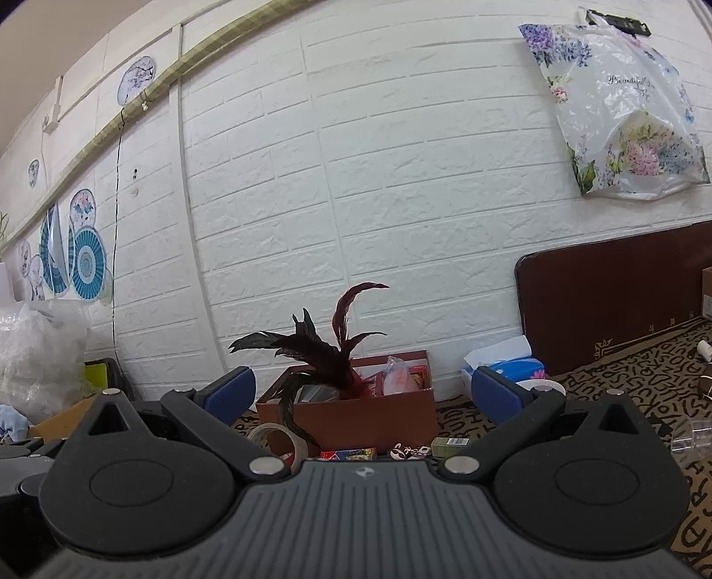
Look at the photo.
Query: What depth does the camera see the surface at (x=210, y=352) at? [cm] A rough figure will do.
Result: 70cm.
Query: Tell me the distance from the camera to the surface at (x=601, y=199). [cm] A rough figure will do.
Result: 54cm.
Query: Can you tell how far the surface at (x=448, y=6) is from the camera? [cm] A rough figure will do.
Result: 52cm.
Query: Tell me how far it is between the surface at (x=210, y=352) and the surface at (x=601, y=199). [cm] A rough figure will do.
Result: 92cm.
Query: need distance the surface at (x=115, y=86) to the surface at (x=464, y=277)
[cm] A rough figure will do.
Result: 112cm.
